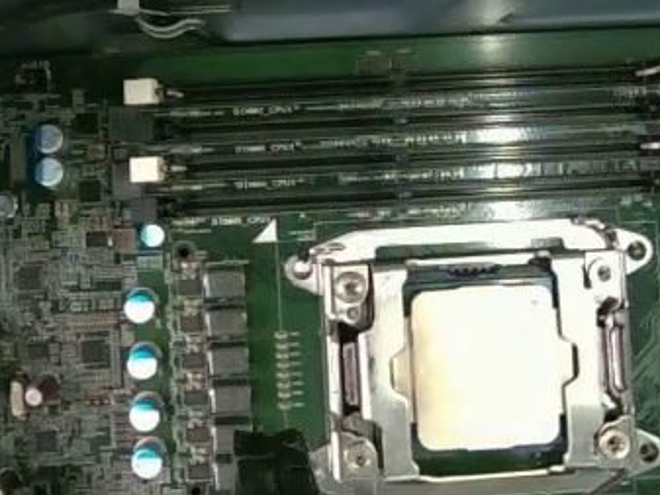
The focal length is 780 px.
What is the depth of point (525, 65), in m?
0.216
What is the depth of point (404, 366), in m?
0.208
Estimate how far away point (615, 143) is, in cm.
21.4
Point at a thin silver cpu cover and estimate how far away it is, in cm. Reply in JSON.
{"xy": [463, 241], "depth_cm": 21.3}
